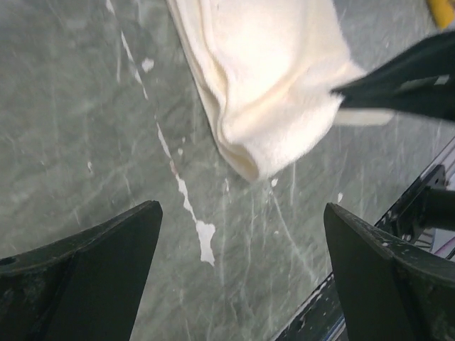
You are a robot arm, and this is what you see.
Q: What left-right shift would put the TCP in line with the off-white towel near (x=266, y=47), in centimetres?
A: Right by 1.4 cm.
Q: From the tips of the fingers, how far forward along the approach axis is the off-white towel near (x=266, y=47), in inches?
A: 5.6 in.
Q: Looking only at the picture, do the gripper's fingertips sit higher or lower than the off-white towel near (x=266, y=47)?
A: Lower.
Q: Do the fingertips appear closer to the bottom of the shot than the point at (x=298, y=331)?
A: No.
